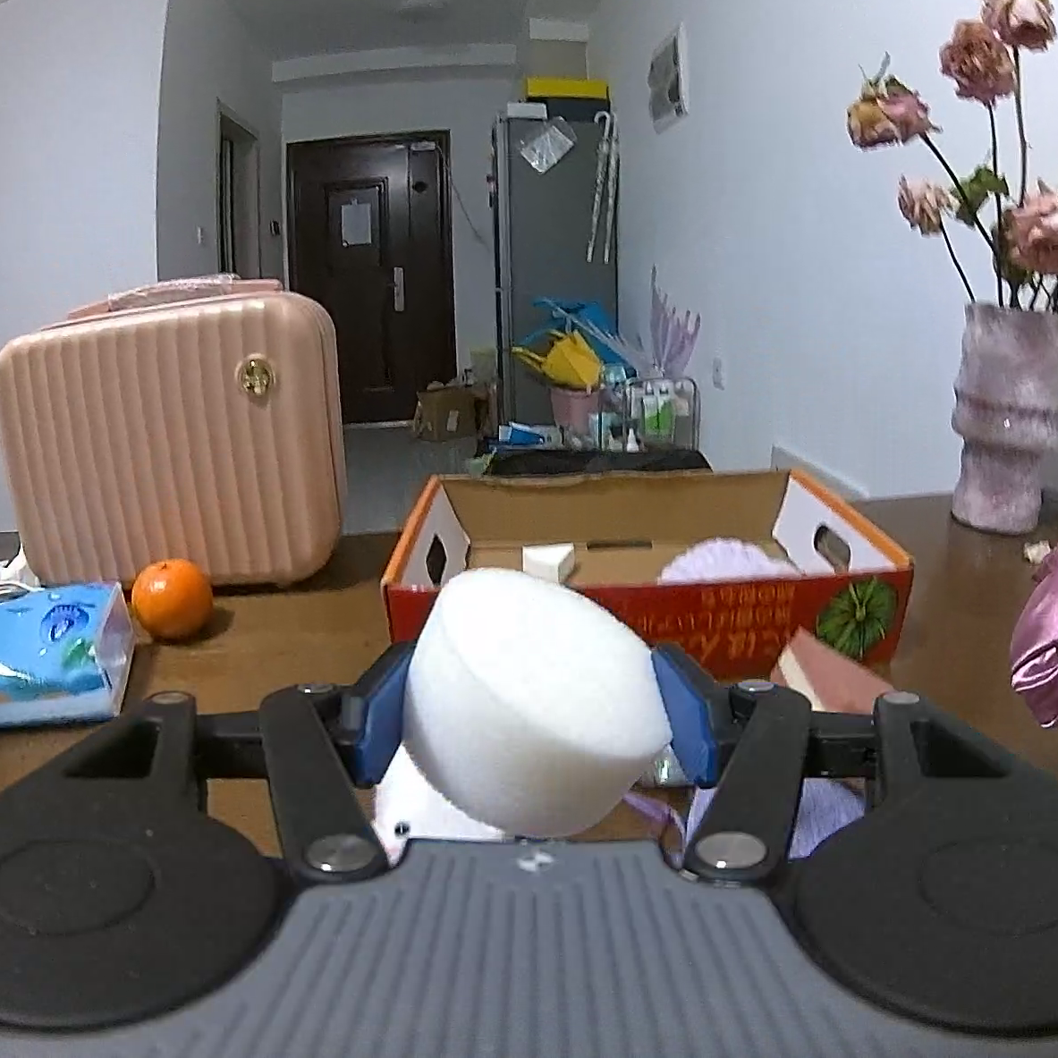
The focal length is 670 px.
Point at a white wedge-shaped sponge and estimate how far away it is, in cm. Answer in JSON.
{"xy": [534, 713], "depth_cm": 11.4}
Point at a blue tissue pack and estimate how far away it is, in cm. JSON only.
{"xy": [42, 655], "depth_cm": 31.6}
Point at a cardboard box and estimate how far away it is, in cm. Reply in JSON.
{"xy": [629, 522], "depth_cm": 59.6}
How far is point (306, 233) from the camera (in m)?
4.327
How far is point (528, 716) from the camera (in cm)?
11.4
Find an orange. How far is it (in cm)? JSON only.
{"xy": [172, 596], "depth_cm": 42.5}
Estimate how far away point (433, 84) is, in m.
4.059
